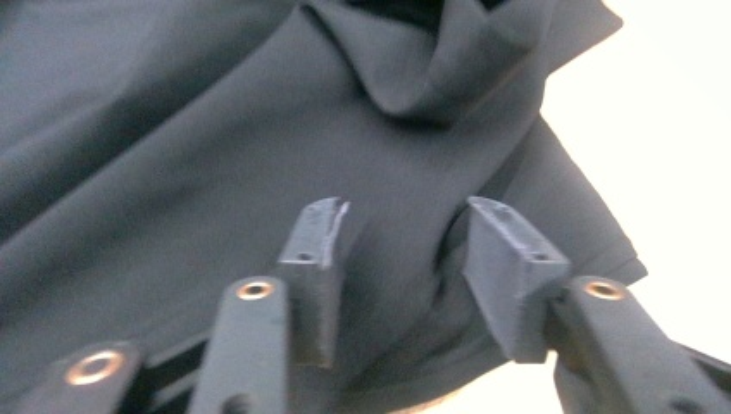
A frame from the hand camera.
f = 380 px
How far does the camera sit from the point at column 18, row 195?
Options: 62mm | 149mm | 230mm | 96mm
149mm
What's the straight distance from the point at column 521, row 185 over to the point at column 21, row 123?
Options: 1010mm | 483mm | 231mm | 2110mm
231mm
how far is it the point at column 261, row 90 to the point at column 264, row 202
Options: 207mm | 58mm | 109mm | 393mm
58mm
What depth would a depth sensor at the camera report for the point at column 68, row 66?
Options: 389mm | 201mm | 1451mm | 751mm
201mm
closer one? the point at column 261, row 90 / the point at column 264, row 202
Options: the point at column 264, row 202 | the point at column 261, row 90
the point at column 264, row 202
